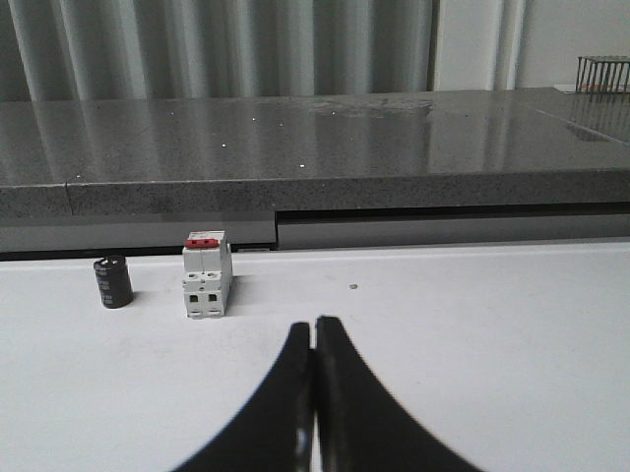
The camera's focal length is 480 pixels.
Input: Which of the two, the surface at (446, 200) or the surface at (90, 87), is further from the camera?
Output: the surface at (90, 87)
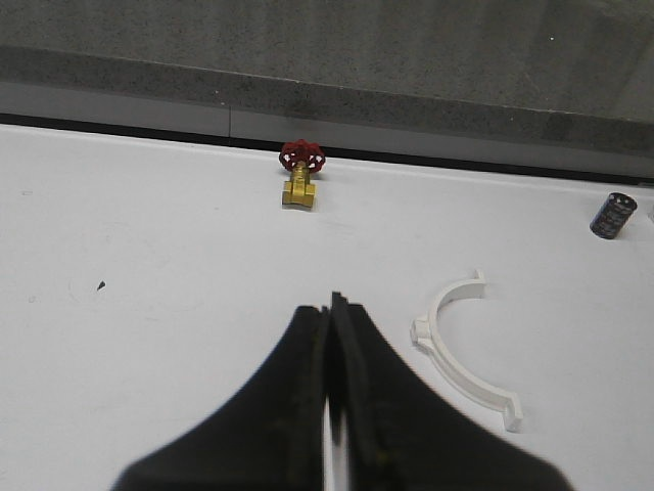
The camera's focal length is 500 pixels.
Input: Which of the two, the surface at (44, 27) or the surface at (235, 376), is further from the camera?
Output: the surface at (44, 27)
